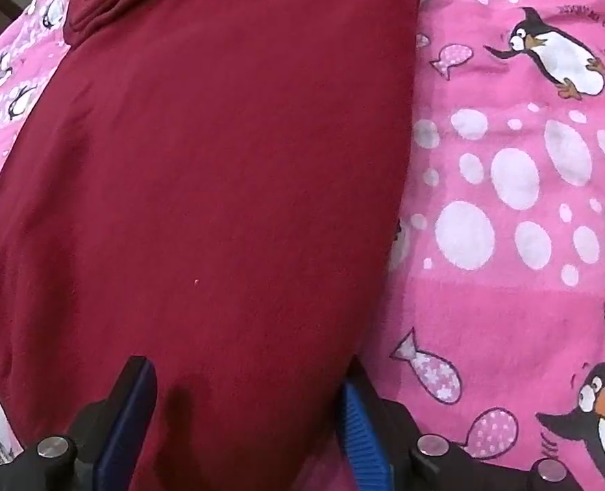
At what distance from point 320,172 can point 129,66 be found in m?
0.18

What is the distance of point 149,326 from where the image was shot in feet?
0.48

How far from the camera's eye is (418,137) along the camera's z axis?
0.14 meters

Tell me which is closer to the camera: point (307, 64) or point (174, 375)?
point (174, 375)

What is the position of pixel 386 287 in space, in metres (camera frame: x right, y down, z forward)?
(0.026, 0.013, 0.127)

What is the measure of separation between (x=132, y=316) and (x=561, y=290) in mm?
152

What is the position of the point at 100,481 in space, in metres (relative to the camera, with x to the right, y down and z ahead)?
(-0.037, 0.045, 0.065)

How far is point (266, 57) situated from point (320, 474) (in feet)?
0.55

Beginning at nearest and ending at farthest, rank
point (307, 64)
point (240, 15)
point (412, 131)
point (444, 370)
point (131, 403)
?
point (131, 403)
point (444, 370)
point (412, 131)
point (307, 64)
point (240, 15)

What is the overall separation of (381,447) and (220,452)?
0.177ft

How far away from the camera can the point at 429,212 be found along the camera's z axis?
0.433ft

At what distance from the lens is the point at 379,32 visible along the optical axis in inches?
6.02

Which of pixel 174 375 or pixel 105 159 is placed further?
pixel 105 159

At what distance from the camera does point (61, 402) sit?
14.8 cm

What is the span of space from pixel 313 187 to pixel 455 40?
9.3cm

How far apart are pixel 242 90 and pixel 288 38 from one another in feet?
0.11

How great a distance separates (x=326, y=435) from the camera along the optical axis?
0.379 feet

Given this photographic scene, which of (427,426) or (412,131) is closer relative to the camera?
(427,426)

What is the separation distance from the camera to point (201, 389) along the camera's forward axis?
12.2 cm

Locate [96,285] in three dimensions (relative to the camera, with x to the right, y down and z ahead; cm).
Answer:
(-9.1, 1.7, 17.0)

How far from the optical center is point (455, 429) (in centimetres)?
10.4

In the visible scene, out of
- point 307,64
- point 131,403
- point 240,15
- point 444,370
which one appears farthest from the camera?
point 240,15

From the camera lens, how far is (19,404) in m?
0.15
